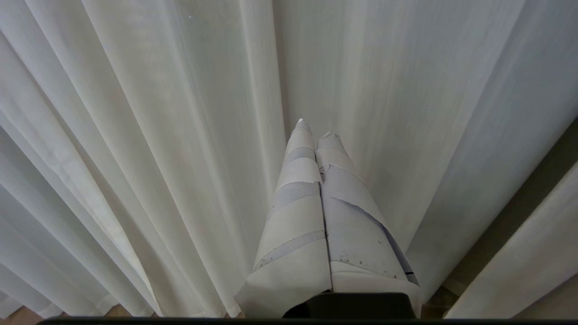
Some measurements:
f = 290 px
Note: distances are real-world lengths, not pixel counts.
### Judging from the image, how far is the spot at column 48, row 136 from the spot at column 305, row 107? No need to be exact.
40 cm

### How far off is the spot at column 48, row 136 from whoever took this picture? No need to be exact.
45 cm

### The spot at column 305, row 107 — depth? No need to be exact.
47 cm

